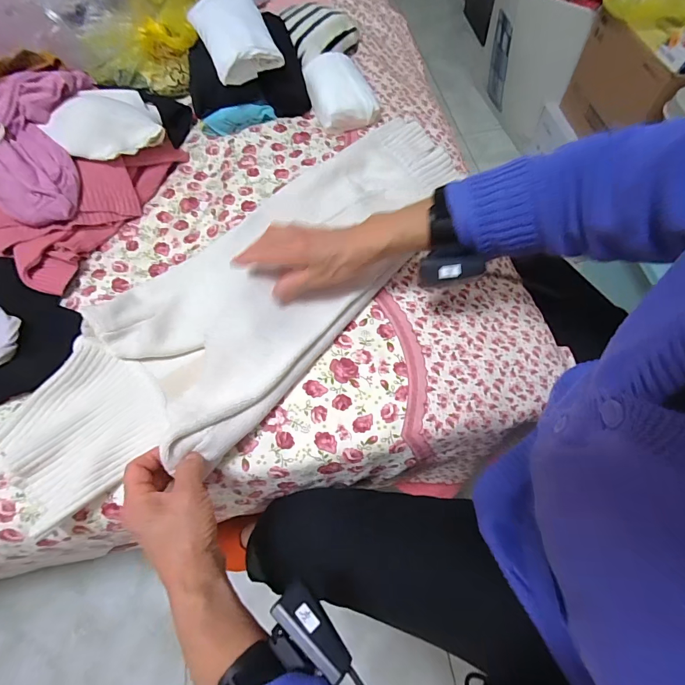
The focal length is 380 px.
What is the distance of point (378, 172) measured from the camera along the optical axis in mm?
567

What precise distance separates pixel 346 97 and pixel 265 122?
0.143m

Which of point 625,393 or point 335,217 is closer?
point 625,393

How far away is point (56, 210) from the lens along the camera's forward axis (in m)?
0.533

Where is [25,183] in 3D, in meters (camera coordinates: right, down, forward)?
(-0.407, -0.207, 0.517)

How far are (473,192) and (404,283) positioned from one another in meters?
0.157

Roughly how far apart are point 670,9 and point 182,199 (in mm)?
993

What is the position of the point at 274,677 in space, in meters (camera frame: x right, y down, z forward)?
(-0.044, 0.220, 0.262)

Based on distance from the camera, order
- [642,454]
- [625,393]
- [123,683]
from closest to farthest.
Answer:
[642,454] < [625,393] < [123,683]

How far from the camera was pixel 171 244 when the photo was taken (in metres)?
0.565

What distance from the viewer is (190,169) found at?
62.1cm

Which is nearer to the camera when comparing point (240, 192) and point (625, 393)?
point (625, 393)

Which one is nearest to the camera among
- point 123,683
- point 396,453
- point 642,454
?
point 642,454

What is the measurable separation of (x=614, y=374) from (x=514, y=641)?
34.7cm

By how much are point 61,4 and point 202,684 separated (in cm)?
104.0

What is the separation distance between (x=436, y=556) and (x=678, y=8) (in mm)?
1079

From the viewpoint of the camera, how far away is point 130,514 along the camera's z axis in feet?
1.107

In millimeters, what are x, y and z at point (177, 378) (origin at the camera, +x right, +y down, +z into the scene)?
(-192, 41, 467)

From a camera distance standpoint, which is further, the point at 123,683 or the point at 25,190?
the point at 123,683

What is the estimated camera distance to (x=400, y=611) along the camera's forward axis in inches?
17.17

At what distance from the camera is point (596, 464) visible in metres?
0.221

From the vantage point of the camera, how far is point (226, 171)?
0.604 metres

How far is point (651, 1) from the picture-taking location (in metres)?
0.719
